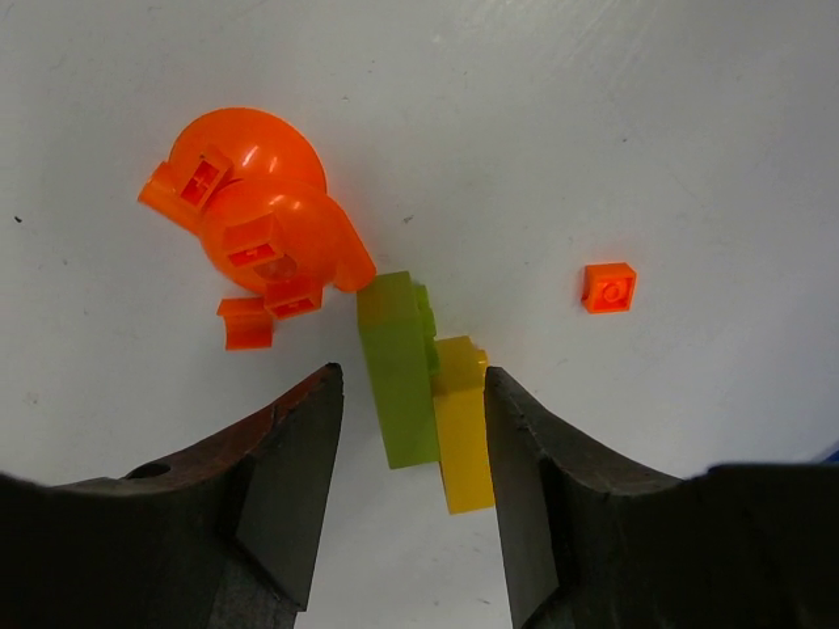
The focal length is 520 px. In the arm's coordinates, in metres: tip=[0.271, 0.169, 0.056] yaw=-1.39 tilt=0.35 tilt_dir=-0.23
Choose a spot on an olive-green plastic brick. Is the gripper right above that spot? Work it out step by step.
Olive-green plastic brick: at (400, 374)
Spot straight below the gripper: (407, 349)
Offset right in the picture: about -0.003 m
Offset up in the picture: about -0.010 m
Picture right, in the arm's axes = (cos(yaw), sin(yaw)) = (cos(-1.39), sin(-1.39)) = (0.180, -0.984)
Picture up, in the arm's axes = (-sin(yaw), cos(yaw)) = (0.984, 0.180)
Move = offset right * picture right + offset up * picture up = -0.003 * (0.180, -0.984) + (-0.010) * (0.984, 0.180) = (-0.010, 0.001) m
Goal = tip + move = (0.271, 0.169) + (-0.010, 0.001) = (0.261, 0.170) m
Length of the move = sqrt((-0.010)^2 + 0.001^2) = 0.010 m
Lined up (within 0.02 m)? 0.010 < 0.02, so yes
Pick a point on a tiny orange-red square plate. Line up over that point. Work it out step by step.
Tiny orange-red square plate: at (610, 287)
Spot straight below the gripper: (407, 349)
Offset right in the picture: about 0.076 m
Offset up in the picture: about 0.002 m
Picture right, in the arm's axes = (cos(yaw), sin(yaw)) = (cos(-1.39), sin(-1.39)) = (0.180, -0.984)
Picture up, in the arm's axes = (-sin(yaw), cos(yaw)) = (0.984, 0.180)
Move = offset right * picture right + offset up * picture up = 0.076 * (0.180, -0.984) + 0.002 * (0.984, 0.180) = (0.016, -0.074) m
Goal = tip + move = (0.271, 0.169) + (0.016, -0.074) = (0.287, 0.095) m
Length of the move = sqrt(0.016^2 + (-0.074)^2) = 0.076 m
Already lined up (within 0.02 m)? 0.076 >= 0.02, so no
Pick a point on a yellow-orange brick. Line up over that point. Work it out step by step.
Yellow-orange brick: at (462, 434)
Spot straight below the gripper: (407, 349)
Offset right in the picture: about 0.017 m
Offset up in the picture: about -0.039 m
Picture right, in the arm's axes = (cos(yaw), sin(yaw)) = (cos(-1.39), sin(-1.39)) = (0.180, -0.984)
Picture up, in the arm's axes = (-sin(yaw), cos(yaw)) = (0.984, 0.180)
Move = offset right * picture right + offset up * picture up = 0.017 * (0.180, -0.984) + (-0.039) * (0.984, 0.180) = (-0.035, -0.024) m
Goal = tip + move = (0.271, 0.169) + (-0.035, -0.024) = (0.236, 0.145) m
Length of the move = sqrt((-0.035)^2 + (-0.024)^2) = 0.042 m
Already lined up (within 0.02 m)? 0.042 >= 0.02, so no
